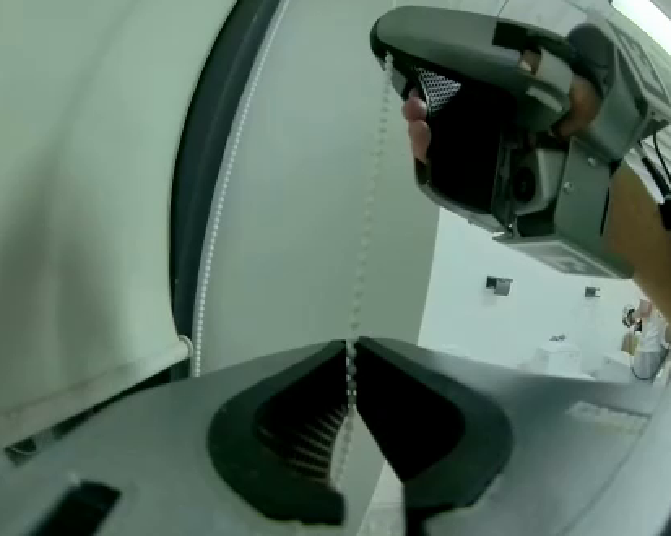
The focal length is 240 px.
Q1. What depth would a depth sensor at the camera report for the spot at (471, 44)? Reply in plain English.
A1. It's about 7.2 cm away.

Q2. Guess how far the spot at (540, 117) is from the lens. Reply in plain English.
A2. Close to 8.4 cm.

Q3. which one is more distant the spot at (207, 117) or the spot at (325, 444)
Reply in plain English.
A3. My answer is the spot at (207, 117).

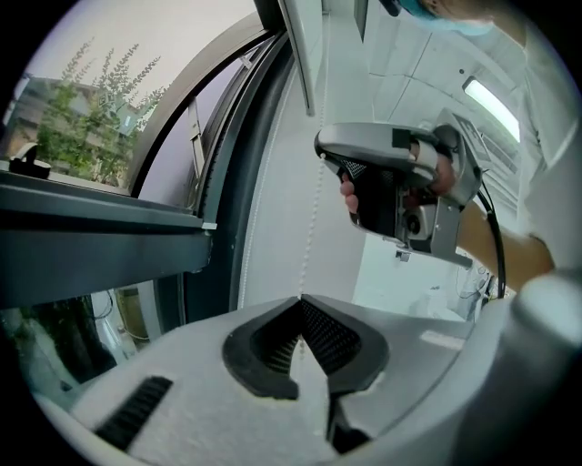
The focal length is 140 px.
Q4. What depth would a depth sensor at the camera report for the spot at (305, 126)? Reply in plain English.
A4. It's about 25.4 cm away.

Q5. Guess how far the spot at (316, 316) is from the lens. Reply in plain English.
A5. Close to 8.5 cm.

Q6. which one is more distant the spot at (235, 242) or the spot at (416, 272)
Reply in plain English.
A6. My answer is the spot at (416, 272).

